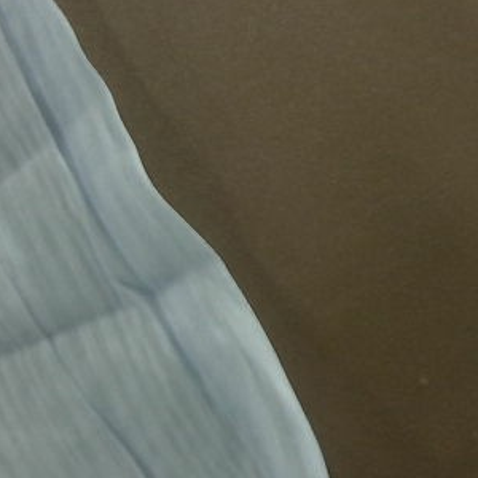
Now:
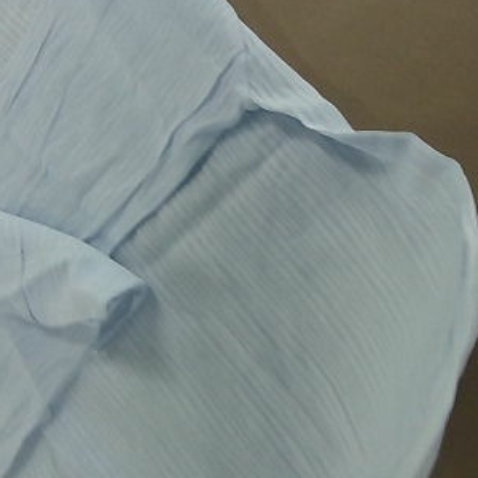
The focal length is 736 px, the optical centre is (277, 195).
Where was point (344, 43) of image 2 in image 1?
out of view
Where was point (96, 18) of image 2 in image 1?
out of view
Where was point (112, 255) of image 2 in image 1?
out of view
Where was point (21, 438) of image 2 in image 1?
out of view
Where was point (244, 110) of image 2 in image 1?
out of view
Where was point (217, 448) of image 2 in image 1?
out of view
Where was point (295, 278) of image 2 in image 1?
out of view
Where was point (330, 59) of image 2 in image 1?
out of view
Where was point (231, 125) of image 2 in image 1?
out of view
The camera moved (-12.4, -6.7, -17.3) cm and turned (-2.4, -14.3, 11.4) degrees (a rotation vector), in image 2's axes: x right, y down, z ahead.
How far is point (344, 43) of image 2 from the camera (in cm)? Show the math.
In image 1: out of view, so can't triangulate
Estimated depth ≈ 40.8 cm
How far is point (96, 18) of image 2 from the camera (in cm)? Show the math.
In image 1: out of view, so can't triangulate
Estimated depth ≈ 46.9 cm
